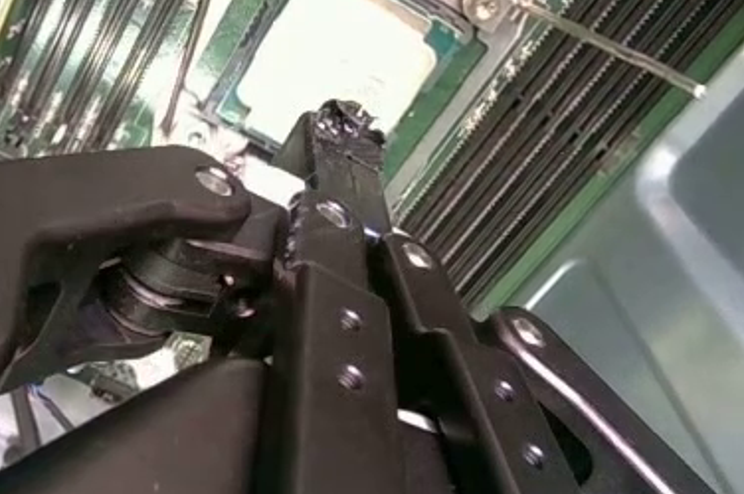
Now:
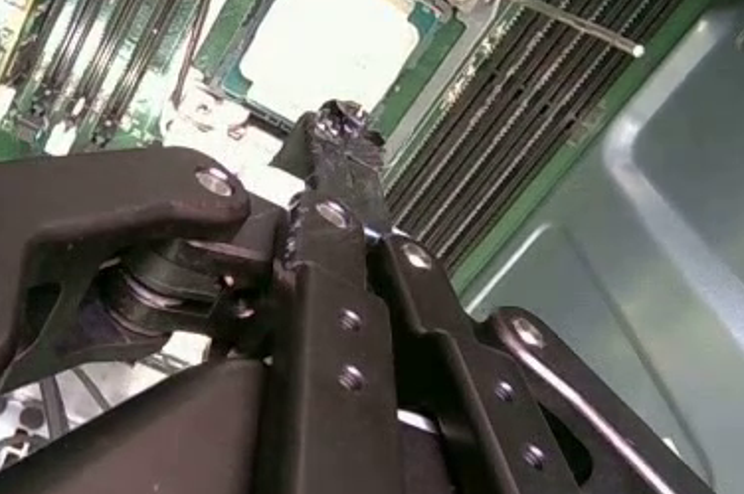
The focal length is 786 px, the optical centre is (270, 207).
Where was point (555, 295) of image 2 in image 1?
[584, 343]
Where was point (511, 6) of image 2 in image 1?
[538, 25]
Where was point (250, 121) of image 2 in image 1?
[248, 150]
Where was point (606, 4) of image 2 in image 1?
[644, 24]
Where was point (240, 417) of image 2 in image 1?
on the gripper
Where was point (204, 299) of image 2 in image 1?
on the gripper
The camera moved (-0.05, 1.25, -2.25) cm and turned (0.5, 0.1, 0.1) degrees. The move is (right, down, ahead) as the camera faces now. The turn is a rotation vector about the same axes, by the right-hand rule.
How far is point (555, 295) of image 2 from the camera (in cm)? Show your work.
In image 1: (584, 343)
Lens distortion: small
Corrected for the turn = (584, 343) rotated by (-0.5, -0.1, -0.1) degrees = (583, 349)
Shift in y = 349 − 295 = 54 px
Pixels from centre = 349 − 207 = 142 px
Depth = (focal length × move down − pixels from centre × move ahead) / shift = (786 × 1.25 − 142 × (-2.25)) / 54 = (982.5 − (-319.5)) / 54 = 1302 / 54 = 24.1 cm
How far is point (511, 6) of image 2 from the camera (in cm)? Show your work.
In image 1: (538, 25)
Lens distortion: small
Corrected for the turn = (538, 25) rotated by (-0.5, -0.1, -0.1) degrees = (536, 32)
Shift in y = 32 − 6 = 26 px
Pixels from centre = 32 − 207 = -175 px
Depth = (focal length × move down − pixels from centre × move ahead) / shift = (786 × 1.25 − (-175) × (-2.25)) / 26 = (982.5 − 393.75) / 26 = 588.75 / 26 = 22.6 cm
